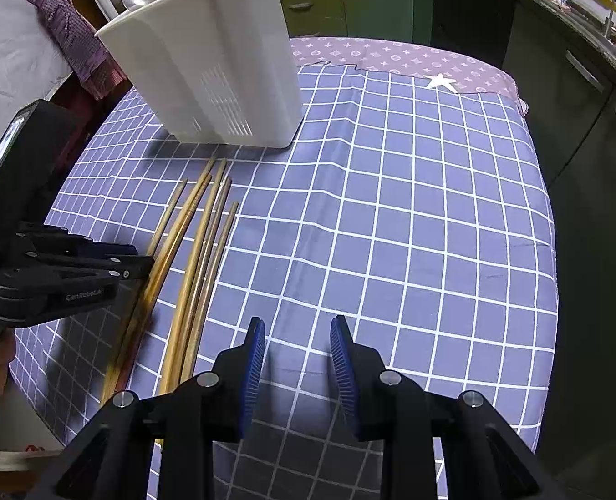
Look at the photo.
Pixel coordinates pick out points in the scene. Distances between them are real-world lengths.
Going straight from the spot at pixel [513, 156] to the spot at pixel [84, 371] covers 44.6 centimetres.
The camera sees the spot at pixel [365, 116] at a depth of 23.7 centimetres.
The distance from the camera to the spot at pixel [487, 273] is 16.6 centimetres.
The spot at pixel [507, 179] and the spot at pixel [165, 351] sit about 31.0 centimetres from each other.
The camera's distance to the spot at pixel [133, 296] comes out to 20.0 centimetres.
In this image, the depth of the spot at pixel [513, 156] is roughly 19.9 centimetres.
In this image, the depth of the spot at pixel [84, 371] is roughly 17.9 centimetres.
